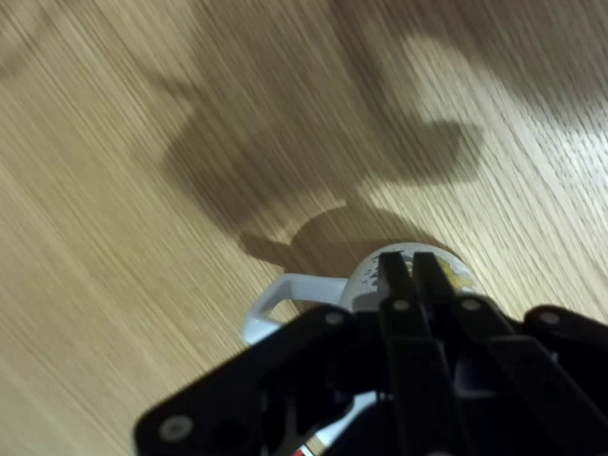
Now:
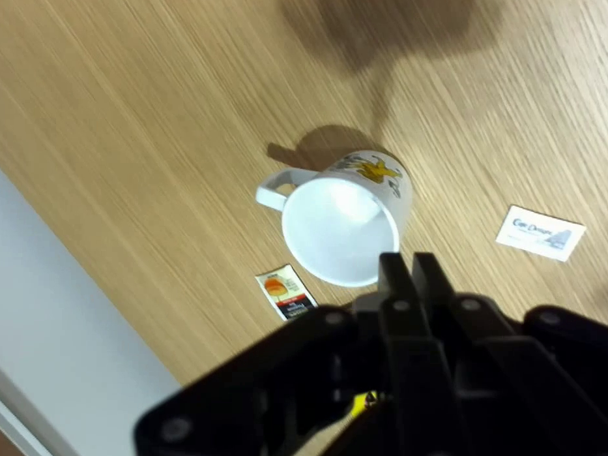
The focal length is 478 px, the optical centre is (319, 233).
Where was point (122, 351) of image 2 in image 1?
out of view
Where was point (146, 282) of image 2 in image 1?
[52, 436]
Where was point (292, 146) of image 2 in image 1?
[285, 238]
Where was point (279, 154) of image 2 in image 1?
[263, 250]
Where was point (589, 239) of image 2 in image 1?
out of view
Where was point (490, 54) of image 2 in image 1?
out of view
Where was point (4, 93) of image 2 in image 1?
out of view
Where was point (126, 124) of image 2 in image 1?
[18, 211]
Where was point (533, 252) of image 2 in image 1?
out of view
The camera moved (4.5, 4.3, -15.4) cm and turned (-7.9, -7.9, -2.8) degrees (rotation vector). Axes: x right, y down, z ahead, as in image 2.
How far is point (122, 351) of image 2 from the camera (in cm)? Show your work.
Match in image 1: out of view, so can't triangulate
Depth by eye: about 70.3 cm
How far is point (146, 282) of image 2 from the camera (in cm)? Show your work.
Match in image 1: (52, 436)
Lens distortion: small
With the camera's turn undone = (52, 436) rotated by (7.9, 7.9, 2.8) degrees = (135, 342)
Shift in y = 342 - 282 = 60 px
Pixels from centre = 342 - 233 = 109 px
Depth = (focal length * move down - pixels from centre * move ahead) / shift = (478 * 4.3 - 109 * (-15.4)) / 60 = (2055.4 - (-1678.6)) / 60 = 3734 / 60 = 62.2 cm
